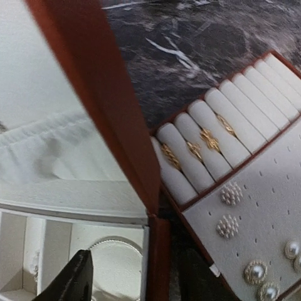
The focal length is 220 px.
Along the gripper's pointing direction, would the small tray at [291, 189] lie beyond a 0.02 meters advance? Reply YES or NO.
YES
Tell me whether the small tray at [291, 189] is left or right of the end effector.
Right.
